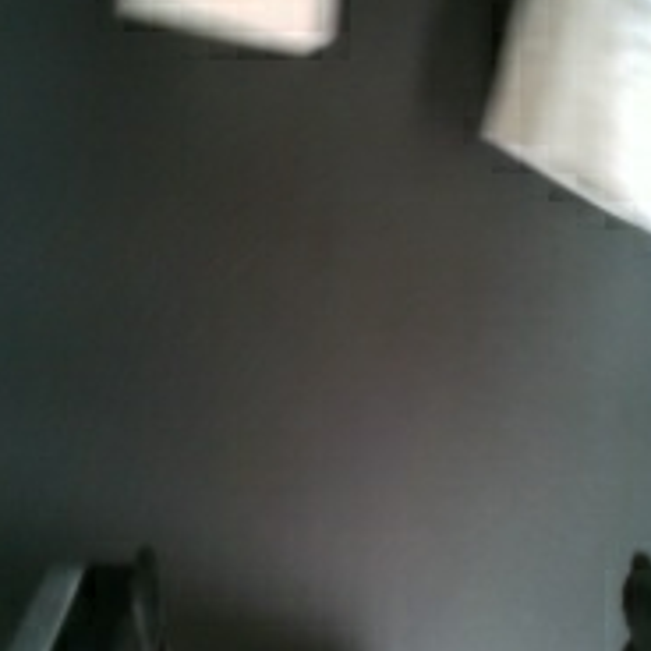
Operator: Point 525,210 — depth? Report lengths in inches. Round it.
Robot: roughly 5 in
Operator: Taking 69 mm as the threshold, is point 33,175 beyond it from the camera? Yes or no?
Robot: yes
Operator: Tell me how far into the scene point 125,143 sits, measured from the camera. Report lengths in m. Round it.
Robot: roughly 0.12 m
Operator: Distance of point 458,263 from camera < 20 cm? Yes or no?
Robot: yes
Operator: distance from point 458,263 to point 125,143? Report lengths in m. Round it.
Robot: roughly 0.07 m
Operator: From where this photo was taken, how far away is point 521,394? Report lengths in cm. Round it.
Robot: roughly 13 cm
